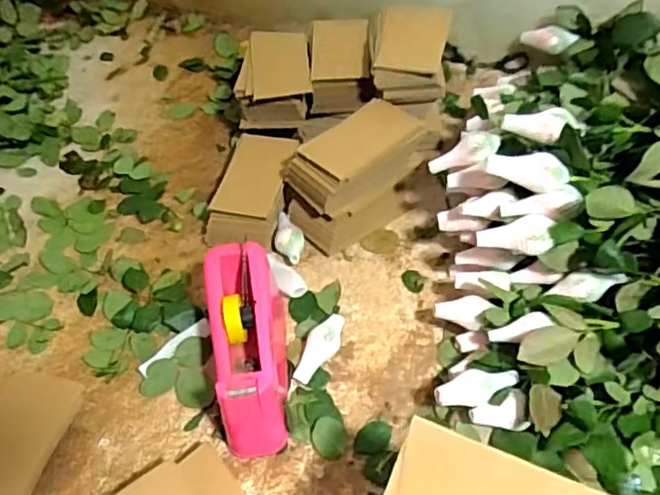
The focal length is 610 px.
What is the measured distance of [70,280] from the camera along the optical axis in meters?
0.762

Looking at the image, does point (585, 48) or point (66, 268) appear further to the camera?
point (585, 48)

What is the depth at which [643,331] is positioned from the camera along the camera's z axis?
590 millimetres

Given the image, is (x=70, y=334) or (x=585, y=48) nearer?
(x=70, y=334)

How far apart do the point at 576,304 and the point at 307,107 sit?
17.65 inches

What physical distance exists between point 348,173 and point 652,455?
421mm

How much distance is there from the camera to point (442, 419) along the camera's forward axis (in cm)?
63.1

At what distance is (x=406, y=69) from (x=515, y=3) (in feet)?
0.877

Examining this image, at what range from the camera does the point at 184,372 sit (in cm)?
67.7

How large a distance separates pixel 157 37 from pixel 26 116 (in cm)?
29.1

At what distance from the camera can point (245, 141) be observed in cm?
81.4

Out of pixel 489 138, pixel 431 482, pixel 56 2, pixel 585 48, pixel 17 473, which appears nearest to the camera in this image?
pixel 431 482

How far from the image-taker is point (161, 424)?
2.108ft

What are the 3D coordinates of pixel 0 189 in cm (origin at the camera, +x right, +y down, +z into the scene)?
(-48.1, -8.5, 88.4)

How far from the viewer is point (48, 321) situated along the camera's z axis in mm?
725

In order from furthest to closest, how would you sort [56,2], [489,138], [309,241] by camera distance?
1. [56,2]
2. [309,241]
3. [489,138]

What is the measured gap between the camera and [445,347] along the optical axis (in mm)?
681

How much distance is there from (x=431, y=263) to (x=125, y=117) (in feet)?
1.791

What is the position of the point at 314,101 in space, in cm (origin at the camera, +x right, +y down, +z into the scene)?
(-2.2, -20.3, 84.5)

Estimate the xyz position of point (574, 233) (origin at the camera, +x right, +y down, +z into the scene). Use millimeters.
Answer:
(239, -14, 595)

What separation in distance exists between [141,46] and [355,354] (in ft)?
2.418

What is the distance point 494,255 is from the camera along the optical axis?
66.0 centimetres
